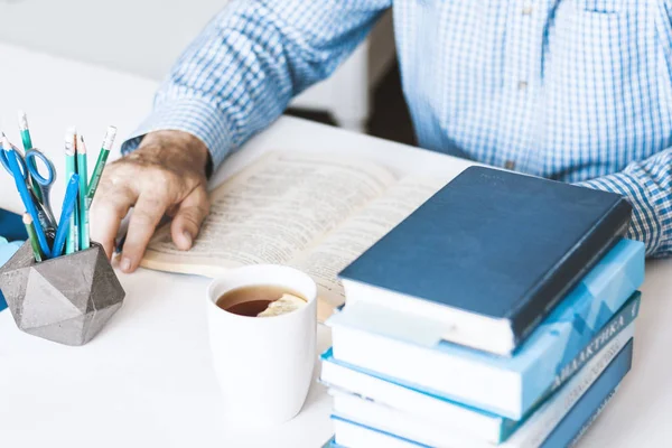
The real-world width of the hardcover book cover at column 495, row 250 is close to 0.13 m.
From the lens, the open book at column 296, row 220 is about 1.32 m away.
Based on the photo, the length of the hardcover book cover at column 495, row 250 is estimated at 0.20 m.
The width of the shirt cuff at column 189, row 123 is 0.09 m.
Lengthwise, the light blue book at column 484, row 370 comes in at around 0.21 m.
